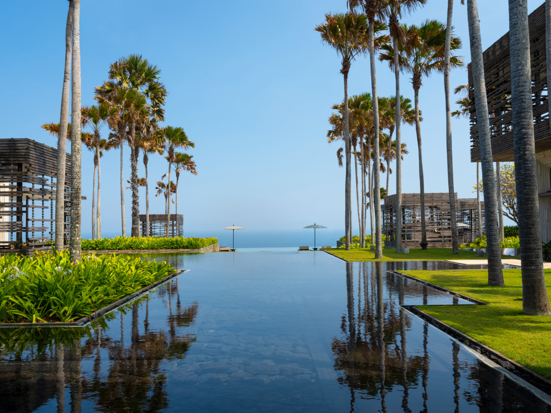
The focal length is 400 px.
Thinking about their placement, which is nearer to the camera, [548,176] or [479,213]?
[548,176]

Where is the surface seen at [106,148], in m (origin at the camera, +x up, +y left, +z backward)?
(6.78, 19.76, -46.77)

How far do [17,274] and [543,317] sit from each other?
11473 millimetres

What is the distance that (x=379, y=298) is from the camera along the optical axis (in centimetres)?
1047

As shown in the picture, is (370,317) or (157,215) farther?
(157,215)

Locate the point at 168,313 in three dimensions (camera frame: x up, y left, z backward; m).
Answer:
(-2.36, 2.36, -8.86)

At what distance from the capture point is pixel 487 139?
40.3ft

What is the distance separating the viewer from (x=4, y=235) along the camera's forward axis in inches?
966

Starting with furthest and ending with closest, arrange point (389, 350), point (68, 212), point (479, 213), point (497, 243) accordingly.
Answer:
point (479, 213), point (68, 212), point (497, 243), point (389, 350)

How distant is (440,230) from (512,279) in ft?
86.1

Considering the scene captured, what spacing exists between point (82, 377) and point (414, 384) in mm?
4043

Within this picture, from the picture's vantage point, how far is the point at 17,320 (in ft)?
26.6

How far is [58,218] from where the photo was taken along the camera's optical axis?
15019mm

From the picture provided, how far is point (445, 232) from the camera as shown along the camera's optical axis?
38.5 metres

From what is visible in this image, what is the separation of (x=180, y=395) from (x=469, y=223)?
41.6 metres

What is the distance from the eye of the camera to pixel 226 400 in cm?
433

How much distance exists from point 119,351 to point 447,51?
24.2 m

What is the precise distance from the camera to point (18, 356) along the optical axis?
19.4 feet

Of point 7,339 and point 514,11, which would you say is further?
point 514,11

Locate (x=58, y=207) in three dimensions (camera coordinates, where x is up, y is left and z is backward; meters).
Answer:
(-0.04, 8.29, -15.22)

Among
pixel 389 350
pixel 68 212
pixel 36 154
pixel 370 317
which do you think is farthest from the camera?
pixel 68 212

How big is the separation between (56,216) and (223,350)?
38.4ft

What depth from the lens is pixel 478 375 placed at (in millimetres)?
5129
